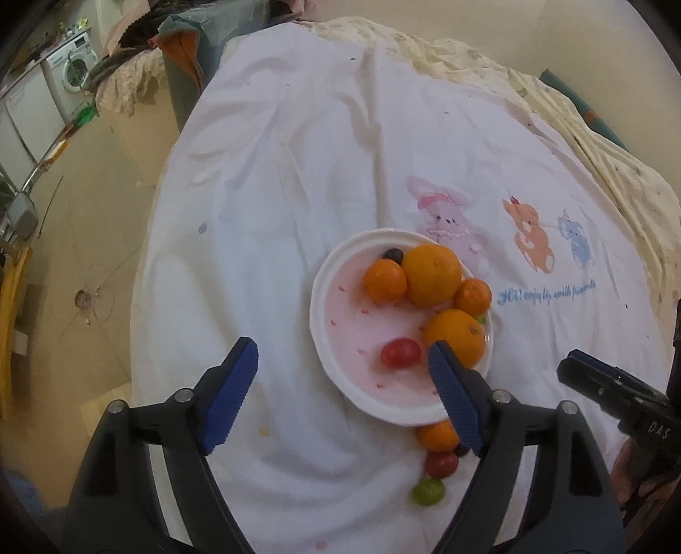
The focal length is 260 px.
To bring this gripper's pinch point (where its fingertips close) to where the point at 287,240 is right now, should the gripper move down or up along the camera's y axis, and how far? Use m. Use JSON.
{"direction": "up", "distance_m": 0.068}

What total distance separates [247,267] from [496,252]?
30.4 centimetres

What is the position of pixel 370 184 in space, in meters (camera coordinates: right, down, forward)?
(0.035, -0.111, 0.311)

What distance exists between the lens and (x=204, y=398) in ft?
0.23

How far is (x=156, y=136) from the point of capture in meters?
0.52

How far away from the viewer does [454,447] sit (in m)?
0.19

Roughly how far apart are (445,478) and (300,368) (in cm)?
18.6

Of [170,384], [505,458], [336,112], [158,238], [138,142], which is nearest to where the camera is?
[505,458]

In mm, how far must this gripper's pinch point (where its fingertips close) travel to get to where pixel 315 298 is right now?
96

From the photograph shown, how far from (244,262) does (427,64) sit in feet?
2.75

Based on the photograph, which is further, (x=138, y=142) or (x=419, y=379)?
(x=138, y=142)

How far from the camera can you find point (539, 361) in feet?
0.83

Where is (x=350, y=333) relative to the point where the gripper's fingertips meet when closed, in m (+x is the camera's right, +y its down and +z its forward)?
(0.008, 0.021, 0.109)

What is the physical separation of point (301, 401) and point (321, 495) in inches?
3.53

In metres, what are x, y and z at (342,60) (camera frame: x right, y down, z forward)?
(0.001, -0.485, 0.453)

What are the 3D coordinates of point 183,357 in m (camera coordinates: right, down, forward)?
(-0.132, 0.070, 0.182)

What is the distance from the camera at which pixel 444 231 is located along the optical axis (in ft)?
1.02

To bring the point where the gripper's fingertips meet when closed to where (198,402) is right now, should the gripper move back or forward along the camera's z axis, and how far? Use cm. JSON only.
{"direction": "back", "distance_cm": 6.2}

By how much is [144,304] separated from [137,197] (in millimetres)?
937

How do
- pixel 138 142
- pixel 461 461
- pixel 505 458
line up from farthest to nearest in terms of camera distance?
pixel 138 142 → pixel 461 461 → pixel 505 458

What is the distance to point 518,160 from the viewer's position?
42.6 cm

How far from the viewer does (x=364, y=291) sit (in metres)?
0.26

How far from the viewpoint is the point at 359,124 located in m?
0.35

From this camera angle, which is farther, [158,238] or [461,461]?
[158,238]

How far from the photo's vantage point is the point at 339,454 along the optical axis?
18.2 cm

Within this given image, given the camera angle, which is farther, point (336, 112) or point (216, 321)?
point (336, 112)

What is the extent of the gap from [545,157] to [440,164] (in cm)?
41.4
